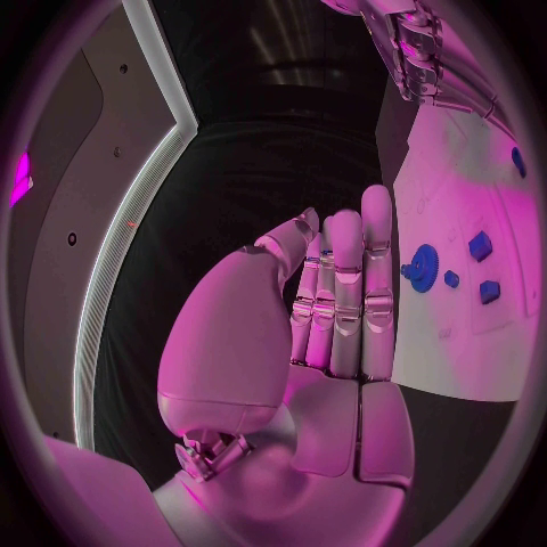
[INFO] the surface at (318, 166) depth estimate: 31.8 in
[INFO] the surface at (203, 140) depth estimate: 47.8 in
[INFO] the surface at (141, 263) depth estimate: 34.5 in
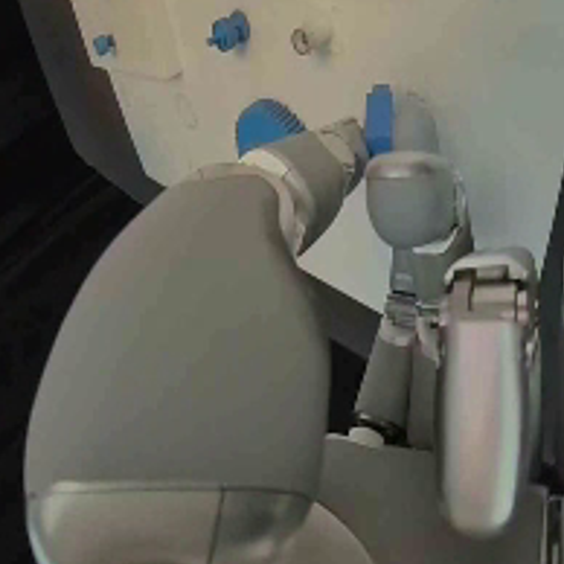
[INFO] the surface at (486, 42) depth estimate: 4.2 in
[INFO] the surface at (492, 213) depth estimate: 5.6 in
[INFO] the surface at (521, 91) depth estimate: 4.2 in
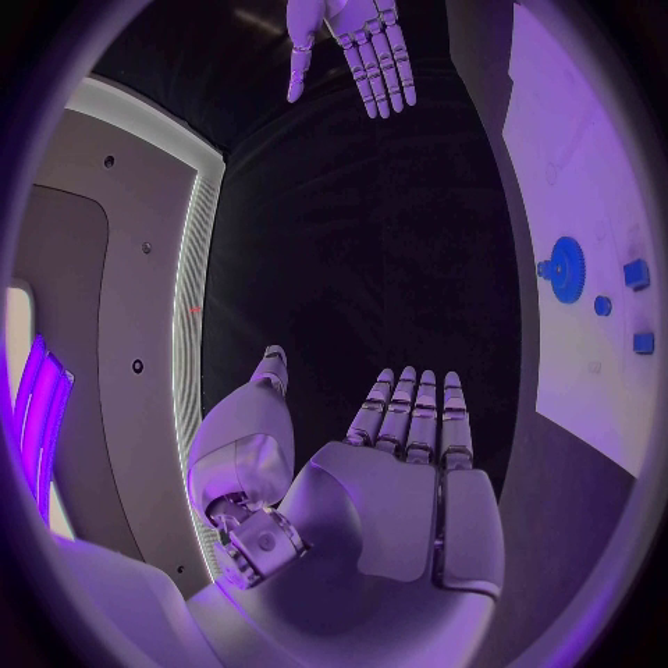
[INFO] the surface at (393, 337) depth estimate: 24.1 in
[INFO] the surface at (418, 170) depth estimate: 22.1 in
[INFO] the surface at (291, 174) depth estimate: 33.4 in
